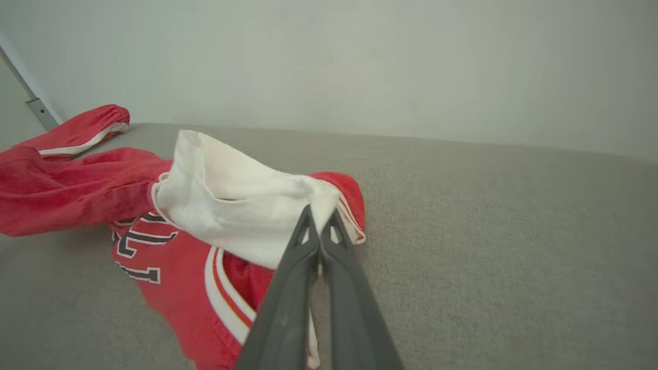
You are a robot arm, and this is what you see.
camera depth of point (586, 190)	24.5 cm
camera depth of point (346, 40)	46.3 cm
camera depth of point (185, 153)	13.8 cm
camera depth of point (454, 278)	17.9 cm
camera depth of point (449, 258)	19.2 cm
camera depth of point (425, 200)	24.5 cm
